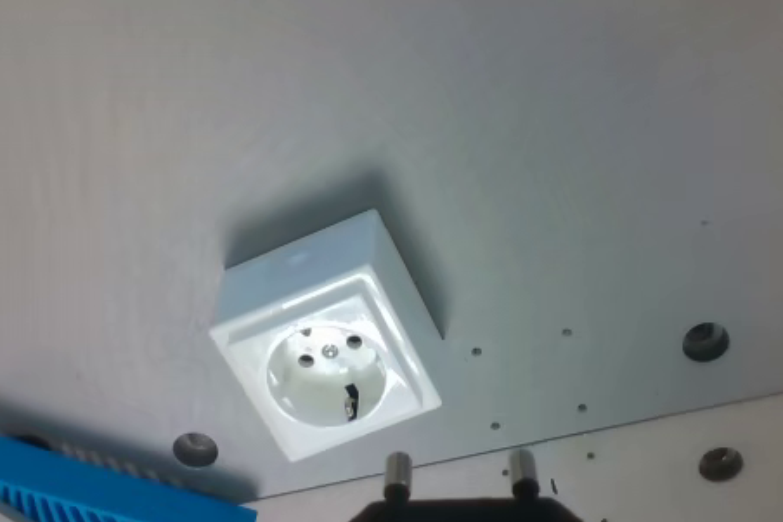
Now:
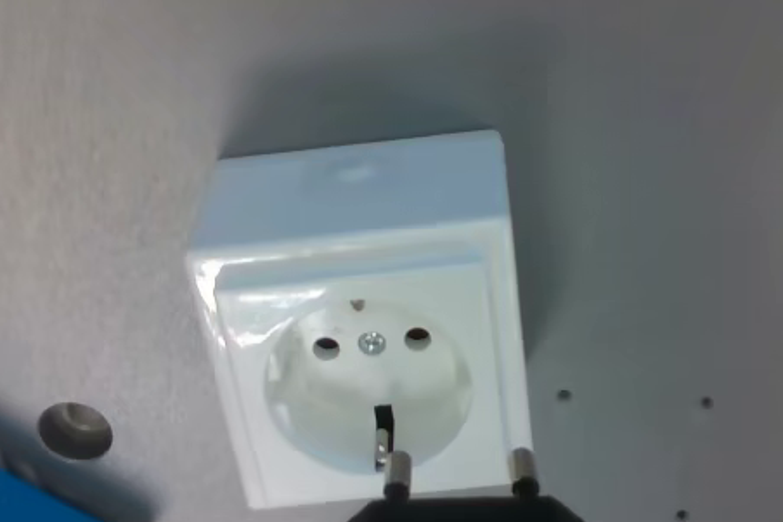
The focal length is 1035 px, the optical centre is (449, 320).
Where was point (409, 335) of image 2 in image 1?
[349, 341]
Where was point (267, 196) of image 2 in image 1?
[249, 286]
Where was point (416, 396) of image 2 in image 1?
[364, 374]
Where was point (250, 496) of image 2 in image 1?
[288, 456]
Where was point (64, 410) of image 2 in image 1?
[186, 439]
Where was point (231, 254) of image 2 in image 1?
[231, 323]
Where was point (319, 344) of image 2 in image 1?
[301, 359]
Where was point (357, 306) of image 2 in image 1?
[306, 332]
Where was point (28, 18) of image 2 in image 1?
[101, 224]
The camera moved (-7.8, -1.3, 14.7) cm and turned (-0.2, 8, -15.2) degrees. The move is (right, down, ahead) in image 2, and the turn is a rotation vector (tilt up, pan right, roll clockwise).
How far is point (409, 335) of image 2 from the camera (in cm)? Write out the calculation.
Same point in image 1: (349, 341)
Lens distortion: small
Without the rotation = (349, 341) rotated by (0.2, -8, 15.2) degrees = (200, 291)
Shift in x = 200 - 409 = -209 px
Pixels from centre = 200 - 449 = -249 px
Depth = (focal length * move right - pixels from centre * move ahead) / shift = (1035 * (-7.8) - (-249) * 14.7) / (-209) = (-8073 - (-3660.3)) / (-209) = -4412.7 / (-209) = 21.1 cm
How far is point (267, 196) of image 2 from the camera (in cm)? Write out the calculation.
Same point in image 1: (249, 286)
Lens distortion: small
Without the rotation = (249, 286) rotated by (0.2, -8, 15.2) degrees = (113, 208)
Shift in x = 113 - 267 = -154 px
Pixels from centre = 113 - 449 = -336 px
Depth = (focal length * move right - pixels from centre * move ahead) / shift = (1035 * (-7.8) - (-336) * 14.7) / (-154) = (-8073 - (-4939.2)) / (-154) = -3133.8 / (-154) = 20.3 cm
